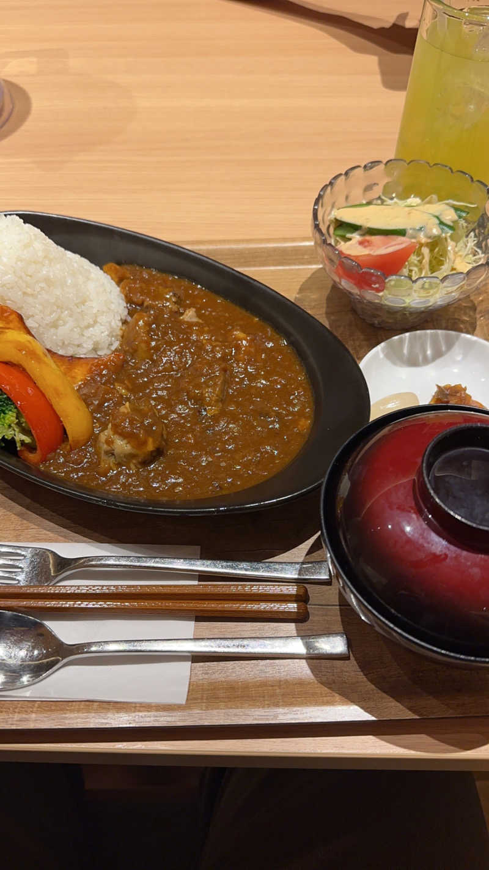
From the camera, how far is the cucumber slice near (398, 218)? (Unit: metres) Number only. 0.531
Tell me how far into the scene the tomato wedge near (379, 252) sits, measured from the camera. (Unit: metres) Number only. 0.513
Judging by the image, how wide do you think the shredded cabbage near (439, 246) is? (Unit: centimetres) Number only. 7.5
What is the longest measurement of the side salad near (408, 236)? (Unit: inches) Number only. 3.6
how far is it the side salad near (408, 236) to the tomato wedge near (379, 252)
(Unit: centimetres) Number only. 2.9
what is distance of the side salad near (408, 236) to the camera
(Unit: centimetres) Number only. 52.8
